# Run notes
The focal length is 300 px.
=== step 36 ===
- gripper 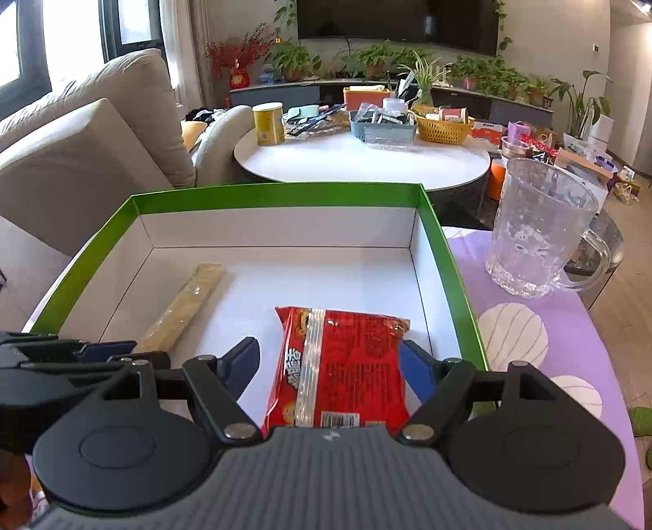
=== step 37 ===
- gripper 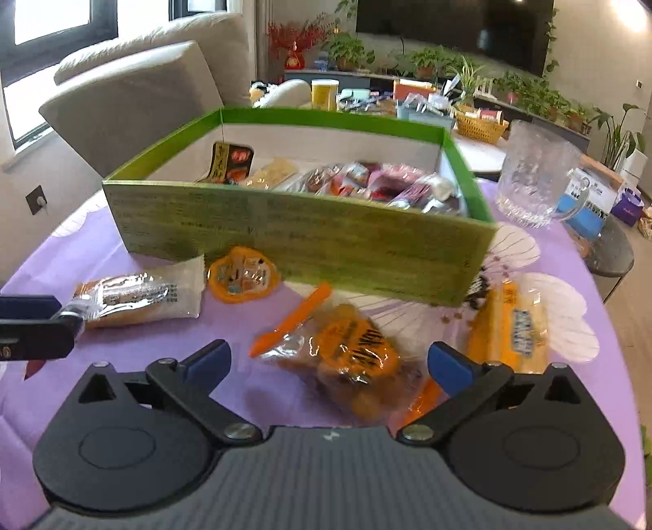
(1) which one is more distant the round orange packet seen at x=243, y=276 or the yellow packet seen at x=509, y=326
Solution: The round orange packet.
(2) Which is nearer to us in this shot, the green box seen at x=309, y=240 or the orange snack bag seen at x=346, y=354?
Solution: The orange snack bag.
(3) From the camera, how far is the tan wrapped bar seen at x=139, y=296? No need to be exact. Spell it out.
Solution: Seventeen centimetres.
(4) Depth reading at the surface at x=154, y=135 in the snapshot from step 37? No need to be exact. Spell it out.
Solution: Fifty-six centimetres.
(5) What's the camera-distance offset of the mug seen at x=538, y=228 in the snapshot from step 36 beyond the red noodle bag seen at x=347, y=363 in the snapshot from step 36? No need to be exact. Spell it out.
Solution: Three centimetres.
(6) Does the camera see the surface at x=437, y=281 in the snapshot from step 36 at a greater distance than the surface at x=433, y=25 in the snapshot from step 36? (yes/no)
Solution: No.
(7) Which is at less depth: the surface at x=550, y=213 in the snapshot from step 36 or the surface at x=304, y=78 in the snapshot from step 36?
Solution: The surface at x=550, y=213 in the snapshot from step 36.
